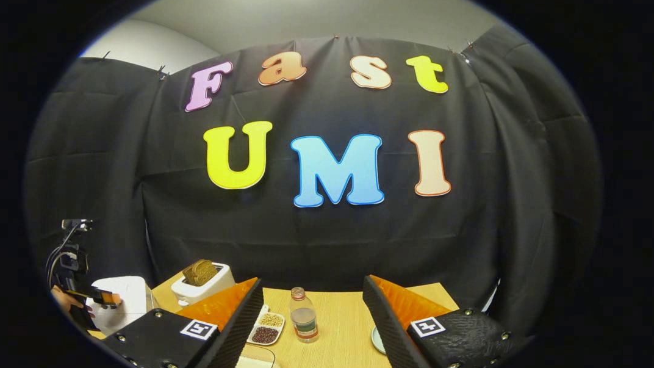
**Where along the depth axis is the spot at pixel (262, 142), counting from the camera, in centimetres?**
71.5 cm

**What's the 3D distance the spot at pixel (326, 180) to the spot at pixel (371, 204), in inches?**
7.4 in

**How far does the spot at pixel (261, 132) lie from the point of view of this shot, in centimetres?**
71.8 cm

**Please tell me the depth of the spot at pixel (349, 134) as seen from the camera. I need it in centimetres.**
70.8 cm

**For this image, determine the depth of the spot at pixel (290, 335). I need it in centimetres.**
36.6 cm

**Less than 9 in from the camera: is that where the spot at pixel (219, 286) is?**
No

